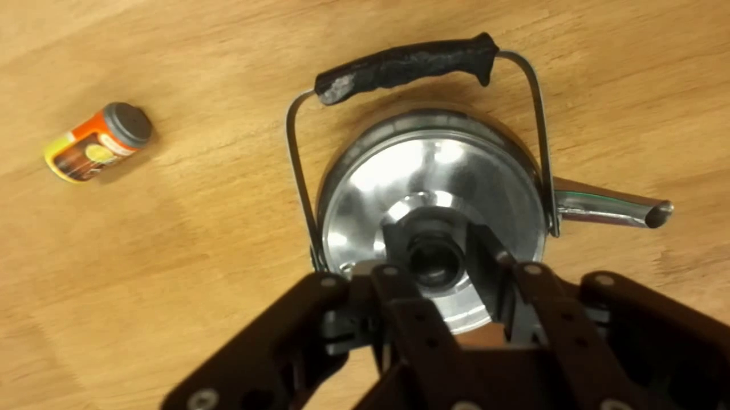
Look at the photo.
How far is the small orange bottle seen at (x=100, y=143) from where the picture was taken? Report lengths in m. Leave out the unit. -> 0.231
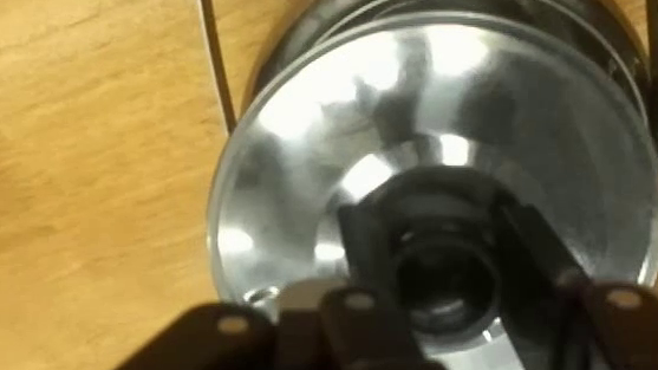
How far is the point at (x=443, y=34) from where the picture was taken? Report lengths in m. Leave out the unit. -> 0.167
